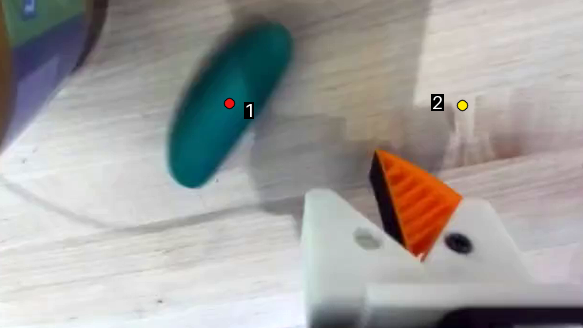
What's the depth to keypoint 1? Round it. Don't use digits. fifteen centimetres
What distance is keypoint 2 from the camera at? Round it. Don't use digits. nineteen centimetres
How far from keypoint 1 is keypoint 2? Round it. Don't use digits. thirteen centimetres
